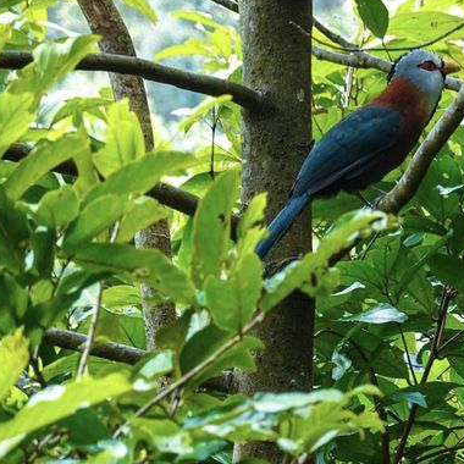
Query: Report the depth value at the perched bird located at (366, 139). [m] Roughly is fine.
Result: about 2.1 m
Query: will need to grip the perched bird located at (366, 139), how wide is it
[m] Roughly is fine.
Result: about 0.1 m
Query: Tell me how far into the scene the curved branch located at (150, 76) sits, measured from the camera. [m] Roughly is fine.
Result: about 1.7 m
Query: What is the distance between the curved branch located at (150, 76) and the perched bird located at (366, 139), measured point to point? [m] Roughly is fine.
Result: about 0.5 m
